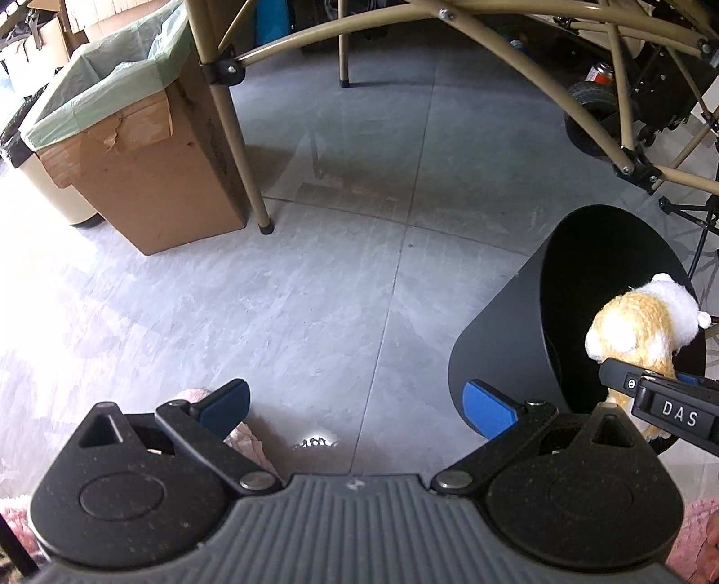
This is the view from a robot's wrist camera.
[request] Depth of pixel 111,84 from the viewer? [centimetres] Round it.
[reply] 20 cm
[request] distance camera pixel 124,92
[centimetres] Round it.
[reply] 22 cm
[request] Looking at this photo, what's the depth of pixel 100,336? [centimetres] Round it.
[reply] 46 cm
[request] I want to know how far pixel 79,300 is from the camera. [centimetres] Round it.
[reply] 49 cm
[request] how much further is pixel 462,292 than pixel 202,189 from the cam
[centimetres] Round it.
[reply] 8 cm
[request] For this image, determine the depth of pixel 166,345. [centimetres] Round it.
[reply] 46 cm
